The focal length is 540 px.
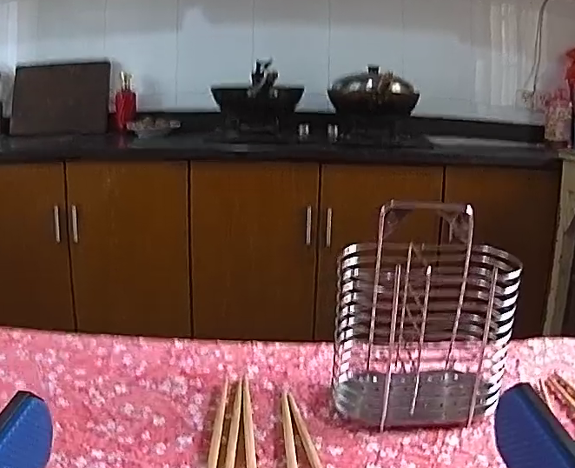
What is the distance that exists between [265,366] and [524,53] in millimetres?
2051

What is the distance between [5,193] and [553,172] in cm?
173.3

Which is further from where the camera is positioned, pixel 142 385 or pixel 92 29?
pixel 92 29

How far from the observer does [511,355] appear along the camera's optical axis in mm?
537

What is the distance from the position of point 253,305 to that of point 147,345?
1.093 m

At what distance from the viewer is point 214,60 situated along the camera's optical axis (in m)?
1.999

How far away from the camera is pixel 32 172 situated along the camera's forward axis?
148.9 cm

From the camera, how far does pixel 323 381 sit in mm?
485

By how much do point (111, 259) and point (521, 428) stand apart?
1.577m

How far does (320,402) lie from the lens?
17.65 inches

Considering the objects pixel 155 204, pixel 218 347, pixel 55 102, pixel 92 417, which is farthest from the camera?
pixel 55 102

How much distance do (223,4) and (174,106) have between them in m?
0.449

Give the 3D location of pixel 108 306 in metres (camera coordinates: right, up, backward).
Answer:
(-0.559, -0.226, -1.600)

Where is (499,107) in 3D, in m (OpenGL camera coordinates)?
(0.892, 0.530, -2.086)

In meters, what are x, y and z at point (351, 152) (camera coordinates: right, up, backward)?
(0.185, 0.235, -1.535)

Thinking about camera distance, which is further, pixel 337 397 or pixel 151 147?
pixel 151 147

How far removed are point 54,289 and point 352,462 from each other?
1.445 metres

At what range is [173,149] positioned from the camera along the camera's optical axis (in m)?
1.508

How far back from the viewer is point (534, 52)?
2.041 metres

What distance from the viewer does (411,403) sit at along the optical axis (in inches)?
16.75

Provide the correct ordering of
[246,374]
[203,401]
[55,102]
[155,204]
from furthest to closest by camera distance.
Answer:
[55,102] → [155,204] → [246,374] → [203,401]

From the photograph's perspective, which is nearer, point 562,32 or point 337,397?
point 337,397

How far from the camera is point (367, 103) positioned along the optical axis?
5.612 ft
